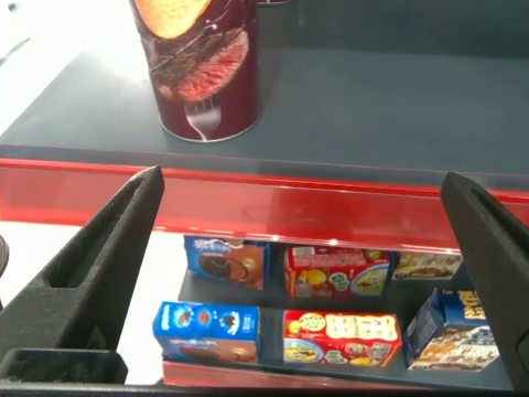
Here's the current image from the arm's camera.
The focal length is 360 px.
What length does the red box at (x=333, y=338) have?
Around 0.155 meters.
